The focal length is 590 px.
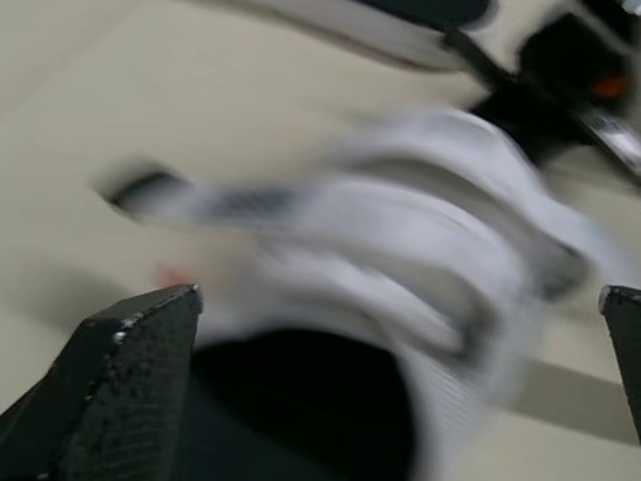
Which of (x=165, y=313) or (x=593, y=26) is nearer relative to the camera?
(x=165, y=313)

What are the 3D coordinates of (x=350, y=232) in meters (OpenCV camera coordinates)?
(0.009, -0.002, 0.167)

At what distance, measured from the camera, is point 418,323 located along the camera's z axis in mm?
156

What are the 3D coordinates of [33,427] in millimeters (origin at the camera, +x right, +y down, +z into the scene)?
(-29, 19, 61)

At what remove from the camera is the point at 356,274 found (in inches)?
6.41

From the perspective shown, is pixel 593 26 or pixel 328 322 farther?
pixel 593 26

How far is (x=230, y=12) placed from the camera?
37.8 cm

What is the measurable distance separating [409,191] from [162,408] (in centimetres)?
11.3

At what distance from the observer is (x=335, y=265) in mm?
166

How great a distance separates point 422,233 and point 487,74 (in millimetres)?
139

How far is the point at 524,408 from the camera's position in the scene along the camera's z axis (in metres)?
0.194

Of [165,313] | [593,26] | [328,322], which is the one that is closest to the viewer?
[165,313]

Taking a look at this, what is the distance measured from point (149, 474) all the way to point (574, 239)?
0.164 meters

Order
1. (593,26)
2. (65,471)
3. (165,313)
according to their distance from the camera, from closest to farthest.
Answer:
(65,471) < (165,313) < (593,26)

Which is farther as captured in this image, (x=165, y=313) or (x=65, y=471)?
(x=165, y=313)

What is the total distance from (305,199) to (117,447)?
0.400 feet

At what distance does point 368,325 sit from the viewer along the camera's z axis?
0.161m

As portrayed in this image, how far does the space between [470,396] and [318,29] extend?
0.902 ft

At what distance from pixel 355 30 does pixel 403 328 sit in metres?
0.250

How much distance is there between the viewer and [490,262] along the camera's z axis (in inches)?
6.53

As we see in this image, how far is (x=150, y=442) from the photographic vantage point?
77mm

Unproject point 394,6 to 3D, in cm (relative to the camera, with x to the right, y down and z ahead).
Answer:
(4.3, -13.6, 34.5)

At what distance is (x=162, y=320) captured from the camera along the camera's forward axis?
0.085 m
